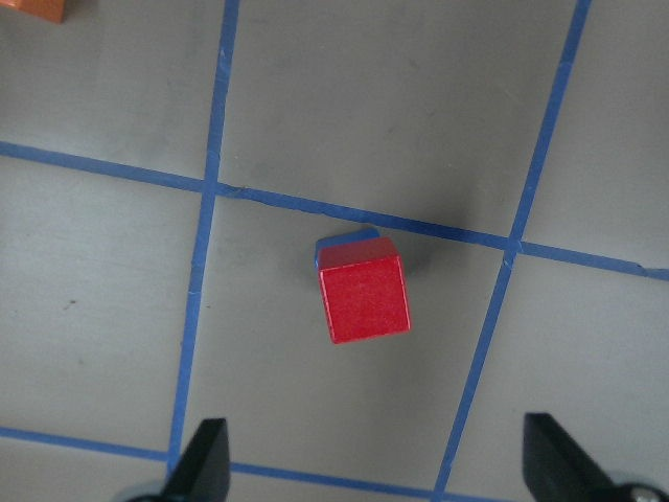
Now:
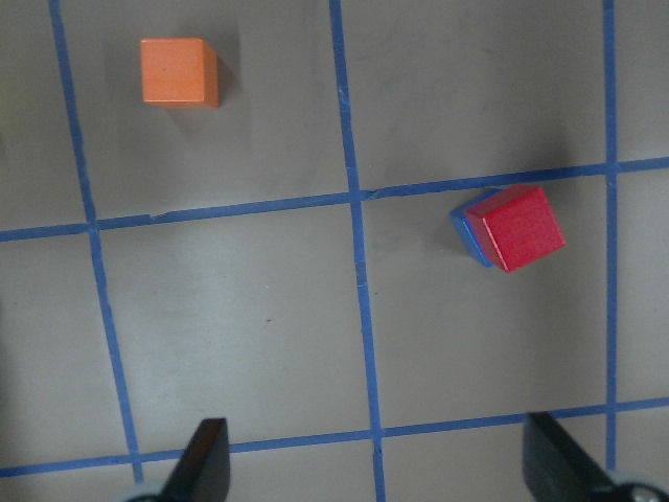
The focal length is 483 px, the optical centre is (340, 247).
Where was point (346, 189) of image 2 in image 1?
[201, 176]
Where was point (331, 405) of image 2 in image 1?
[126, 414]
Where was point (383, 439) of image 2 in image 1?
hidden
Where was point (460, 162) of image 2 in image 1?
[345, 186]
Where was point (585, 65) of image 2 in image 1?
[521, 118]
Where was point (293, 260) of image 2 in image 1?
[116, 241]
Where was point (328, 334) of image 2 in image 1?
[140, 336]
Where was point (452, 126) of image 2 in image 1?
[347, 140]
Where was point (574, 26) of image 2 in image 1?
[522, 68]
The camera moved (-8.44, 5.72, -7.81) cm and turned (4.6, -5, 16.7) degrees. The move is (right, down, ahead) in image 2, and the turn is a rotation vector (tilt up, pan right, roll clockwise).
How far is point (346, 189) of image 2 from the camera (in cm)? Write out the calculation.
Same point in image 1: (201, 176)
Lens distortion: small
With the camera's turn undone = (201, 176) rotated by (-4.6, 5, -16.7) degrees = (237, 251)
Disparity in x = 237 - 346 = -109 px
Pixels from centre = 237 - 340 = -103 px
Depth = (focal length * move right - pixels from centre * move ahead) / disparity = (483 * (-8.44) - (-103) * (-7.81)) / (-109) = (-4076.52 - 804.43) / (-109) = -4880.95 / (-109) = 44.8 cm
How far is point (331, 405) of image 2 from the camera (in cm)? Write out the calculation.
Same point in image 1: (126, 414)
Lens distortion: small
With the camera's turn undone = (126, 414) rotated by (-4.6, 5, -16.7) degrees = (230, 502)
Disparity in x = 230 - 331 = -101 px
Pixels from centre = 230 - 340 = -110 px
Depth = (focal length * move right - pixels from centre * move ahead) / disparity = (483 * (-8.44) - (-110) * (-7.81)) / (-101) = (-4076.52 - 859.1) / (-101) = -4935.62 / (-101) = 48.9 cm
